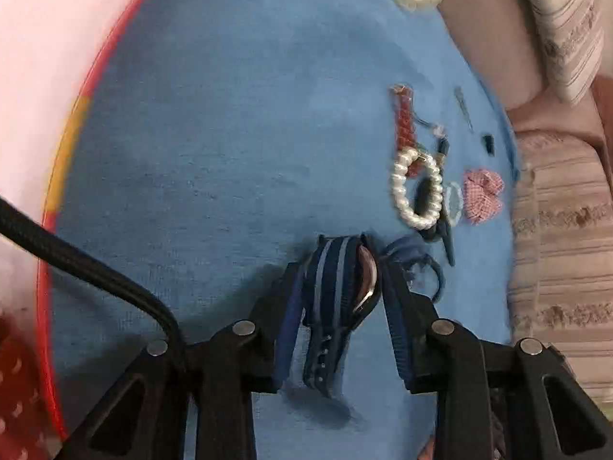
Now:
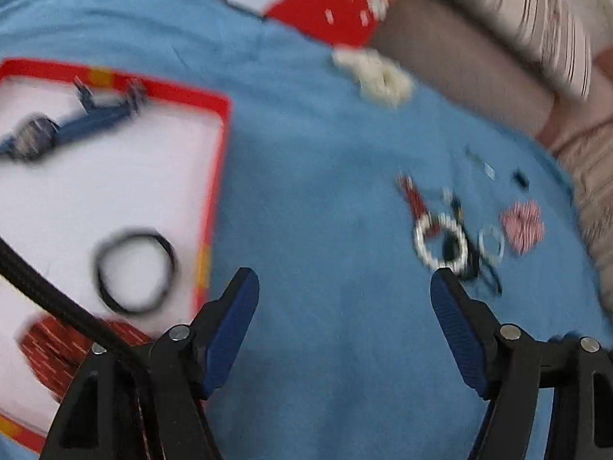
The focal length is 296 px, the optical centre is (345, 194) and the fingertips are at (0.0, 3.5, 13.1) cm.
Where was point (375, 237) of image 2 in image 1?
[355, 152]
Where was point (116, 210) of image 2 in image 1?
out of view
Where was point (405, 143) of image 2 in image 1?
[412, 50]
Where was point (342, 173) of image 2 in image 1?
[341, 50]
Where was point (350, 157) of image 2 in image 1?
[356, 35]
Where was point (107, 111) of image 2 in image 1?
out of view
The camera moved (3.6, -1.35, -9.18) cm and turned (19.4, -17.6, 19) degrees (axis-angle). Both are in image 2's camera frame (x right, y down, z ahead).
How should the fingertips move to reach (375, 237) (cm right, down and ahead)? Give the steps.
Same point in image 1: (355, 152)
Lens distortion: small
Corrected for the turn = (355, 152) rotated by (-19.4, 17.6, -19) degrees = (451, 236)
Shift in x = 451 − 375 = 76 px
Pixels from centre = 451 − 345 = 106 px
Depth = (focal length × move right − pixels from centre × move ahead) / shift = (296 × 3.6 − 106 × (-9.18)) / 76 = (1065.6 − (-973.08)) / 76 = 2038.68 / 76 = 26.8 cm
Right of the camera = (x − centre x) × depth / focal length = (375 − 345) × 26.8 / 296 = 2.7 cm
Down from the camera = (y − centre y) × depth / focal length = (237 − 194) × 26.8 / 296 = 3.9 cm
Offset = (right, down, depth) − fingertips = (2.7, 3.9, 26.8) − (0.0, 3.5, 13.1) = (2.7, 0.4, 13.7) cm
Between the fingers? no
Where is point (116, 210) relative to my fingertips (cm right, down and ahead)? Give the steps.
Same point in image 1: out of view, so can't triangulate
Estimated depth ≈ 15.0 cm
Right of the camera ≈ -15.0 cm
Down from the camera ≈ 1.1 cm
Offset = (right, down, depth) − fingertips = (-15.0, 1.1, 15.0) − (0.0, 3.5, 13.1) = (-15.0, -2.4, 1.9) cm
Between the fingers? no
